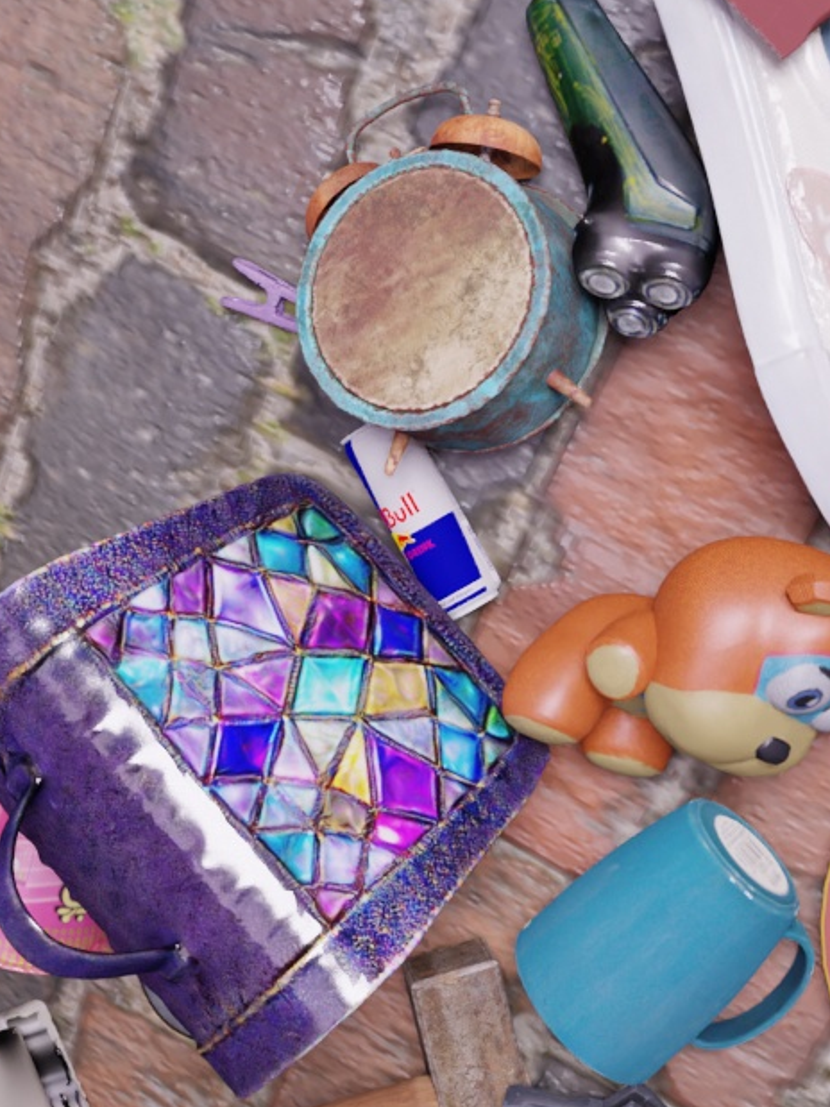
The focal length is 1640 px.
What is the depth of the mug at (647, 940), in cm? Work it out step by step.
Edges: (548, 1029), (785, 867)
Actual size ≈ 12.3 cm
Size in pixels = √((785 - 548)² + (1029 - 867)²) = 287 px
Distance from the camera = focal length × actual size / size in pixels = 1640 × 12.3 / 287 = 70.3 cm
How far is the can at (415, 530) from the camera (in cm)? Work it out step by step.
Edges: (368, 425), (477, 609)
Actual size ≈ 9.5 cm
Size in pixels = √((477 - 368)² + (609 - 425)²) = 214 px
Distance from the camera = focal length × actual size / size in pixels = 1640 × 9.5 / 214 = 72.8 cm
